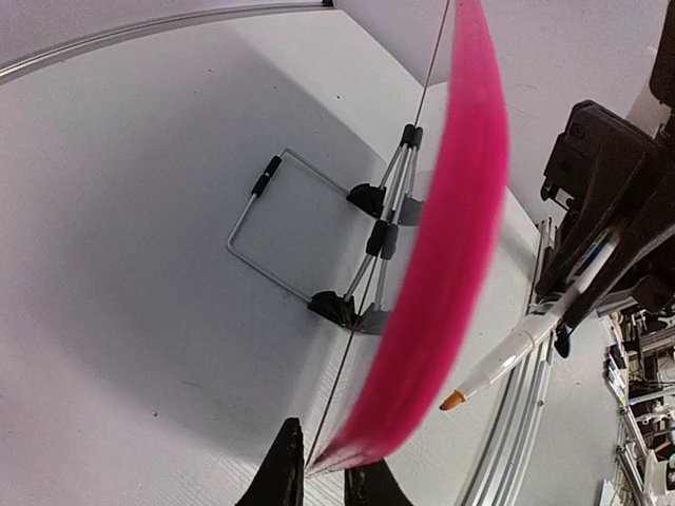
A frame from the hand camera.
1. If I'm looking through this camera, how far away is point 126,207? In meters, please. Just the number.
0.289
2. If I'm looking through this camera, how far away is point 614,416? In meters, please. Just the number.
0.635
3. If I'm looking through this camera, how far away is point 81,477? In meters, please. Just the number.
0.181
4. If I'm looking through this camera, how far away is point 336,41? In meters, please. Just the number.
0.623
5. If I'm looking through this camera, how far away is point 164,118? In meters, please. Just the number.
0.347
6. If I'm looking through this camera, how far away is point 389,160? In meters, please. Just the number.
0.526
